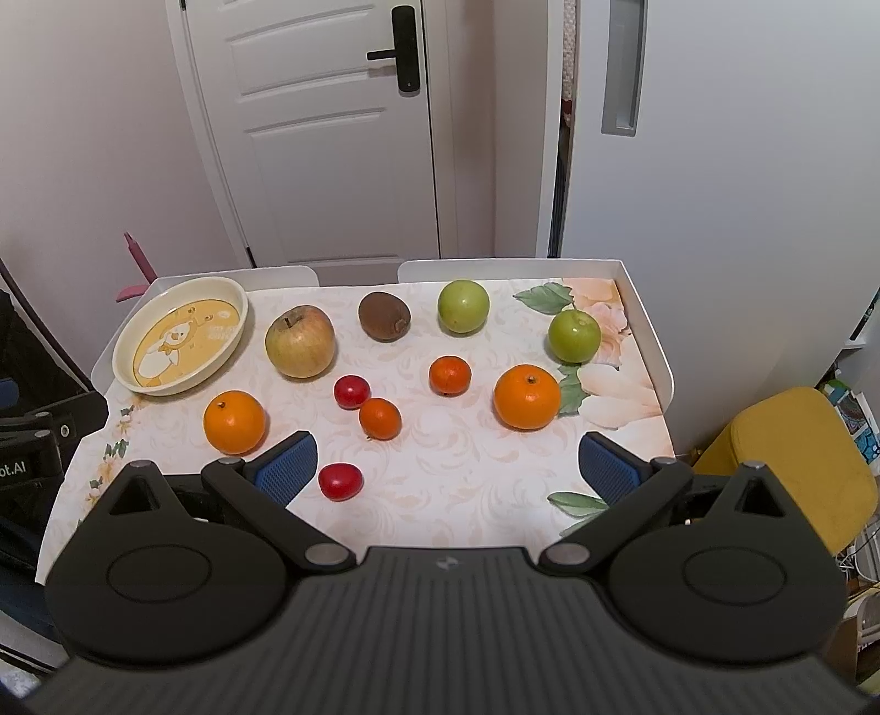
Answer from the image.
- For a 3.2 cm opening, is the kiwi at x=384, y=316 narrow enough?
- no
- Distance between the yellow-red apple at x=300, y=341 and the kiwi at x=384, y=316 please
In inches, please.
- about 3.7 in
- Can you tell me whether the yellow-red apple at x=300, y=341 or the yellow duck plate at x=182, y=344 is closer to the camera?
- the yellow-red apple
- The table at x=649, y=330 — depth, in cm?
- about 38.0 cm
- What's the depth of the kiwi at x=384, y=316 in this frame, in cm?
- about 42.3 cm
